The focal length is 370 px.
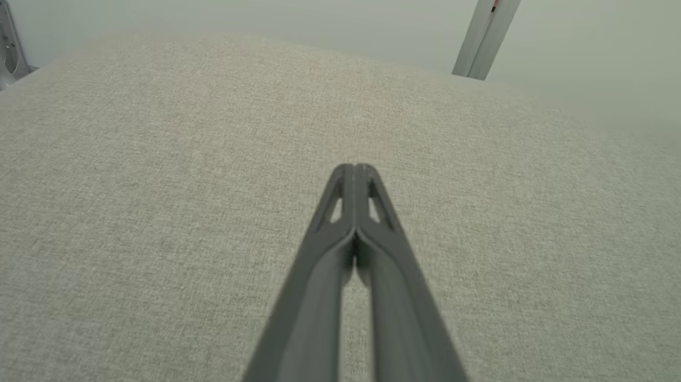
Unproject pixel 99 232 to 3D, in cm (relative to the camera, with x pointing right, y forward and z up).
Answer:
(-13.0, 20.0, -2.3)

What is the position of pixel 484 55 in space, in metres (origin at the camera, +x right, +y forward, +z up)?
(0.298, 0.730, 0.281)

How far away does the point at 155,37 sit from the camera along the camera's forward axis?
402 millimetres

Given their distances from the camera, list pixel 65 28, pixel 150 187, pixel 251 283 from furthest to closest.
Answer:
1. pixel 65 28
2. pixel 150 187
3. pixel 251 283

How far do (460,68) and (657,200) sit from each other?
526 millimetres

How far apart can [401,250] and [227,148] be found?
0.212m

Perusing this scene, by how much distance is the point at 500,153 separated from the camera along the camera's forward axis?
1.016ft

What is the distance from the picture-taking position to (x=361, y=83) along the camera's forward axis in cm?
37.3

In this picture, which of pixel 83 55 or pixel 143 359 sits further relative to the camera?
pixel 83 55

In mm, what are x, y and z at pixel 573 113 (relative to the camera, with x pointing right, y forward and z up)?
(269, 411, 89)

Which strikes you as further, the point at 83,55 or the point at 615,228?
the point at 83,55

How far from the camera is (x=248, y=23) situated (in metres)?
0.727

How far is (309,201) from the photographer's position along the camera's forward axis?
23.7cm

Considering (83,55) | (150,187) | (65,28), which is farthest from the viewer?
(65,28)

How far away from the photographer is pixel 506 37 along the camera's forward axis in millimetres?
700

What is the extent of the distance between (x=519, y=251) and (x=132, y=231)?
230 millimetres

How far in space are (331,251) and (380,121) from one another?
0.256m

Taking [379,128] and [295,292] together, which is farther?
[379,128]

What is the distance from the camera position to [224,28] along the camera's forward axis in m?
0.735

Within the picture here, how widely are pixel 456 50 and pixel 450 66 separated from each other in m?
0.034

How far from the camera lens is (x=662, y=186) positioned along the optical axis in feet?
1.041

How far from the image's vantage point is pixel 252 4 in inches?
27.59

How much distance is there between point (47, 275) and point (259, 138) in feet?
0.489
